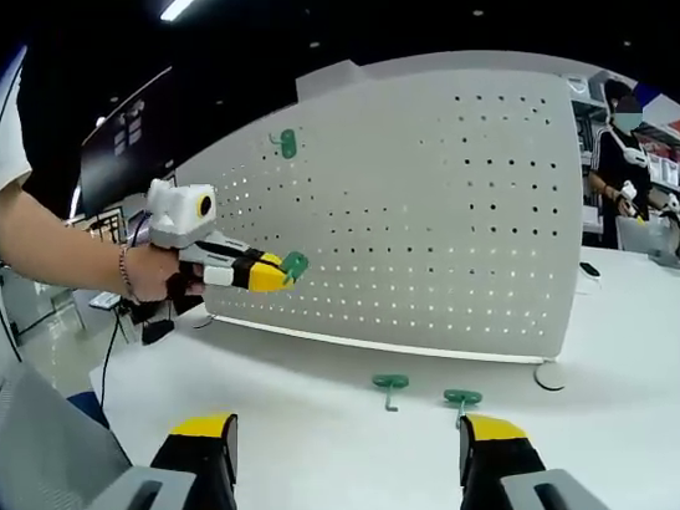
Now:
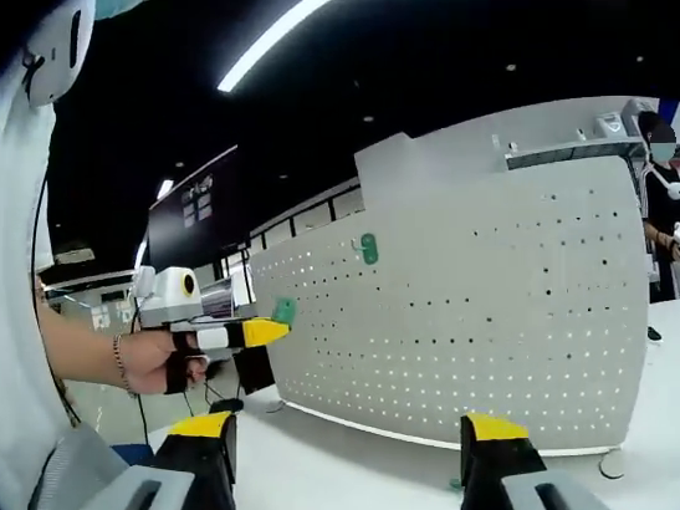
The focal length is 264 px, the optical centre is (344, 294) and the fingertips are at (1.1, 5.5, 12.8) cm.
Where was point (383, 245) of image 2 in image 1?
[307, 144]
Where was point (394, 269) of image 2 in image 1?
[319, 168]
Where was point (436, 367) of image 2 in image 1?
[365, 276]
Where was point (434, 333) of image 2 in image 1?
[363, 242]
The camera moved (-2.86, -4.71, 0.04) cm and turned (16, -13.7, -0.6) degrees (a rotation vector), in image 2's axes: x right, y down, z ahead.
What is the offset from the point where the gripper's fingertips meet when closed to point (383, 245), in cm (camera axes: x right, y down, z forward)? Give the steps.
In image 1: (307, 144)
Lens distortion: too large to triangulate
Depth ≈ 36.2 cm
Right of the camera ≈ 5.5 cm
Down from the camera ≈ -6.9 cm
Offset = (right, down, depth) − fingertips = (5.5, -6.9, 36.2) − (1.1, 5.5, 12.8) = (4.4, -12.4, 23.4) cm
Is that point where the fingertips would close? no
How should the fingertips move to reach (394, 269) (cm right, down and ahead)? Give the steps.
In image 1: (319, 168)
Lens distortion: too large to triangulate
Depth ≈ 35.7 cm
Right of the camera ≈ 6.9 cm
Down from the camera ≈ -3.5 cm
Offset = (right, down, depth) − fingertips = (6.9, -3.5, 35.7) − (1.1, 5.5, 12.8) = (5.8, -9.0, 22.9) cm
Is that point where the fingertips would close? no
